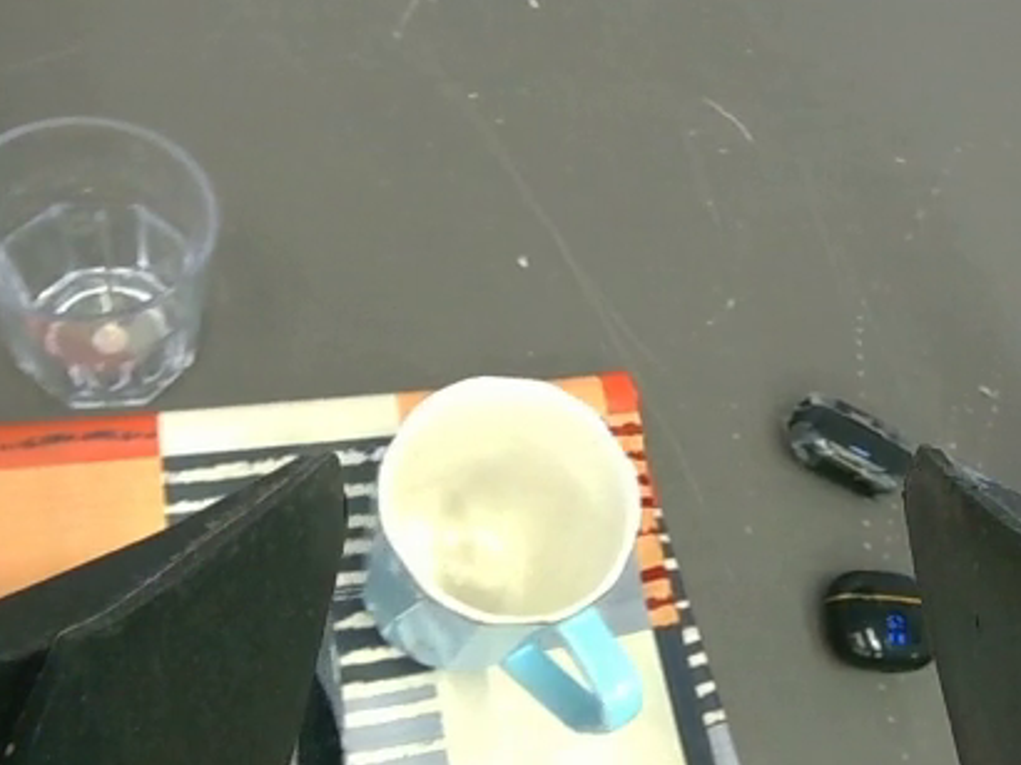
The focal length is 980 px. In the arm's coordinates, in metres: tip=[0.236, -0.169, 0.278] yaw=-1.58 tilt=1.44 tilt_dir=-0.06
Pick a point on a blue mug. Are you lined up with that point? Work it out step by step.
Blue mug: at (506, 514)
Spot straight below the gripper: (382, 759)
Gap right in the picture ≈ 0.027 m
Gap up in the picture ≈ 0.078 m
Picture right, in the arm's axes = (cos(yaw), sin(yaw)) = (cos(-1.58), sin(-1.58)) = (-0.009, -1.000)
Picture up, in the arm's axes = (-sin(yaw), cos(yaw)) = (1.000, -0.009)
Move = gap right × picture right + gap up × picture up = 0.027 × (-0.009, -1.000) + 0.078 × (1.000, -0.009) = (0.078, -0.028) m
Goal = tip + move = (0.236, -0.169) + (0.078, -0.028) = (0.314, -0.197) m
Distance to move = √(0.078² + (-0.028)²) = 0.083 m
Lined up (within 0.02 m)? 0.083 ≥ 0.02, so no
